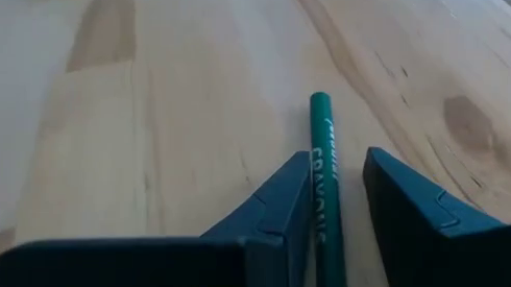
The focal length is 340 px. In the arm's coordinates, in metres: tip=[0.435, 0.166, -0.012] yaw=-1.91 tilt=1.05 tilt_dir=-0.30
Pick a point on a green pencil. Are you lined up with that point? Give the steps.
Green pencil: pixel (331, 263)
Where the gripper would land if lowered straight down: (338, 164)
Error right in the image ~ -0.004 m
Error up in the image ~ -0.033 m
Image right, in the arm's axes = (cos(yaw), sin(yaw)) = (cos(-1.91), sin(-1.91)) = (-0.333, -0.943)
Image up, in the arm's axes = (-sin(yaw), cos(yaw)) = (0.943, -0.333)
Move = error right * image right + error up * image up = -0.004 * (-0.333, -0.943) + (-0.033) * (0.943, -0.333) = (-0.030, 0.015) m
New position = tip + move = (0.435, 0.166) + (-0.030, 0.015) = (0.405, 0.181) m
Distance to move = sqrt((-0.030)**2 + 0.015**2) = 0.034 m
Lined up (within 0.02 m)? 0.034 >= 0.02, so no
